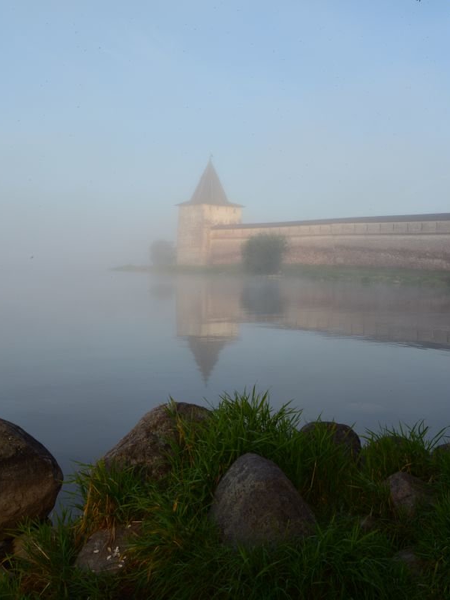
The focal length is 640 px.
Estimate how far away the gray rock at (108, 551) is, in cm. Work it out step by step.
Edge pixels: (75, 566), (141, 524)
Physical size ≈ 29.6 cm
Size in the image = sqrt((141 - 75)^2 + (566 - 524)^2) = 78 px
Depth = focal length * physical size / size in the image = 640 * 29.6 / 78 = 242.9 cm
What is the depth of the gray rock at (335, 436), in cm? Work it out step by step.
Edge pixels: (305, 424), (361, 449)
Physical size ≈ 33.4 cm
Size in the image = sqrt((361 - 305)^2 + (449 - 424)^2) = 61 px
Depth = focal length * physical size / size in the image = 640 * 33.4 / 61 = 350.4 cm
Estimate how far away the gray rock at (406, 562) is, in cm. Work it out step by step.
Edge pixels: (396, 553), (422, 573)
Physical size ≈ 12.2 cm
Size in the image = sqrt((422 - 396)^2 + (573 - 553)^2) = 33 px
Depth = focal length * physical size / size in the image = 640 * 12.2 / 33 = 236.6 cm
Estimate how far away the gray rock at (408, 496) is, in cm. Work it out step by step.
Edge pixels: (391, 474), (418, 510)
Physical size ≈ 19.9 cm
Size in the image = sqrt((418 - 391)^2 + (510 - 474)^2) = 45 px
Depth = focal length * physical size / size in the image = 640 * 19.9 / 45 = 283.0 cm
